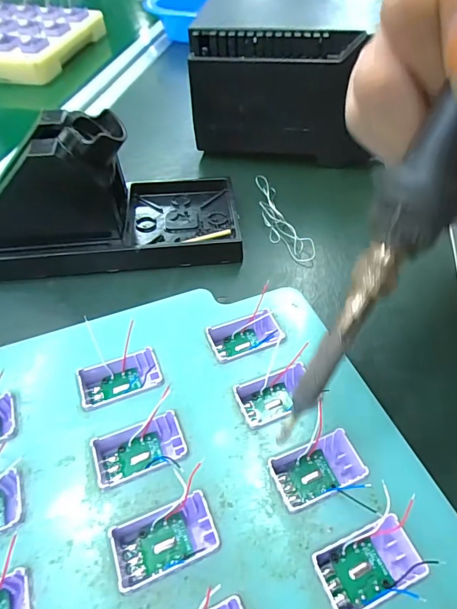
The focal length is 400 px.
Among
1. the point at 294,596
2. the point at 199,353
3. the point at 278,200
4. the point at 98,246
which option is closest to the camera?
the point at 294,596

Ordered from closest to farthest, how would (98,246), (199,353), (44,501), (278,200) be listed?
(44,501) → (199,353) → (98,246) → (278,200)

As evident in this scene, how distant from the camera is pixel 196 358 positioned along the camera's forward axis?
17.2cm

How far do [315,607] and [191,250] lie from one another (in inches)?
7.20

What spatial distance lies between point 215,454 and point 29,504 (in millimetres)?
63

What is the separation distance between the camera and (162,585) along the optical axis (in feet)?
0.385

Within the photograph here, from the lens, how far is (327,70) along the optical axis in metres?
0.274

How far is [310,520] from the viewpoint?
0.127m

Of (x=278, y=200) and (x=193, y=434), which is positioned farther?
(x=278, y=200)

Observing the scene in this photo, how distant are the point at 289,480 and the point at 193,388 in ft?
0.166

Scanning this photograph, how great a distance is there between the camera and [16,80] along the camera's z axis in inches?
18.32

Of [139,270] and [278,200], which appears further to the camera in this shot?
[278,200]

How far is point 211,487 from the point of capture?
0.135 metres

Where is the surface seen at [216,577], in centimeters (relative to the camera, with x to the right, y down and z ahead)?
(-0.4, 8.2, 11.8)

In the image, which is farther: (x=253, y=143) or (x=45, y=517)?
(x=253, y=143)

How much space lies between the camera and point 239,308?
7.42 inches

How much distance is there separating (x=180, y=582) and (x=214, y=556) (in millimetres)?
12

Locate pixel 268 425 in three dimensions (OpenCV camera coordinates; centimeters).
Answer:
(1.5, 4.6, 15.0)

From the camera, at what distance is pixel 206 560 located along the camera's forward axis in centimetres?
12.1

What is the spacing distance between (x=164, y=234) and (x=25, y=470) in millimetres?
159

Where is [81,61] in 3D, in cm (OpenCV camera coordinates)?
(-17.8, -29.7, 52.3)

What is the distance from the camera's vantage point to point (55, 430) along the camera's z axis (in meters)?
0.152
